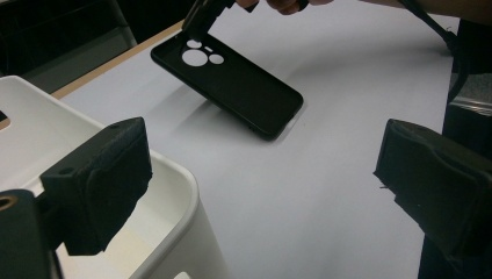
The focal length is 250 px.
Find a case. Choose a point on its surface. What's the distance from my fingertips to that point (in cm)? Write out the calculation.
Where the fingertips would meet: at (268, 154), depth ≈ 11.2 cm
Case: at (232, 87), depth ≈ 27.0 cm
Ahead = object depth - fingertip depth = 27.0 - 11.2 = 15.8 cm
Right of the fingertips ≈ -2.4 cm
Down from the fingertips ≈ -6.2 cm
Straight-line distance = √(ahead² + right² + down²) = √(15.8² + (-2.4)² + (-6.2)²) = 17.1 cm
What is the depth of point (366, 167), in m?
0.209
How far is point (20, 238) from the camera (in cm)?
4.8
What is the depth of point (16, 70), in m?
1.525
